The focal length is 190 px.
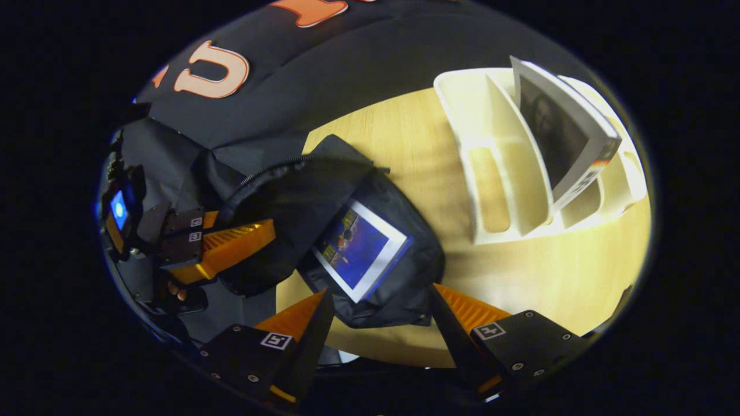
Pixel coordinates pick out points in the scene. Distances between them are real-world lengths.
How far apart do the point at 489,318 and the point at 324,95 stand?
63.0 centimetres

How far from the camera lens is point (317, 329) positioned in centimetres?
9.2

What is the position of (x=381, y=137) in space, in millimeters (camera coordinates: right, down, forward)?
(29, -206, 455)

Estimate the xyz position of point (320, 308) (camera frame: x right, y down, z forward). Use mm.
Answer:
(-35, 81, 113)

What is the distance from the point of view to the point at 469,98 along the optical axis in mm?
207

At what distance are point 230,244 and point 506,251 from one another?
347 millimetres

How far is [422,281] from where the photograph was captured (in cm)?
26.6

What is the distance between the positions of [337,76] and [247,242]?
0.49 metres

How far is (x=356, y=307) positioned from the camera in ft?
1.00

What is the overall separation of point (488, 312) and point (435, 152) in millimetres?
345

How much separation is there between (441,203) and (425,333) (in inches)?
10.44

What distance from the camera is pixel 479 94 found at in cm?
19.3

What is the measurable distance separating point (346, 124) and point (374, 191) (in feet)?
1.15

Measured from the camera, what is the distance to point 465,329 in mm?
71

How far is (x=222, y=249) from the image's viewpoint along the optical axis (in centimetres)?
11.5

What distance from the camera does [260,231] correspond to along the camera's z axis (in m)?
0.16

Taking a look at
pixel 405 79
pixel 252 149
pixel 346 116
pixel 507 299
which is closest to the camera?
pixel 507 299

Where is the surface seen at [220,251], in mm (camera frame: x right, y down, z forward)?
(-122, 39, 113)

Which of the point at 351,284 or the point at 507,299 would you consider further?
the point at 351,284

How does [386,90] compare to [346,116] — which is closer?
[386,90]

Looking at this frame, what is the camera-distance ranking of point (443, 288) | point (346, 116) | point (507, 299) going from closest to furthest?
point (443, 288), point (507, 299), point (346, 116)

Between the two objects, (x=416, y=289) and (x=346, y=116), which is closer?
(x=416, y=289)

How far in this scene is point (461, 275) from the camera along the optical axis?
25.5 cm
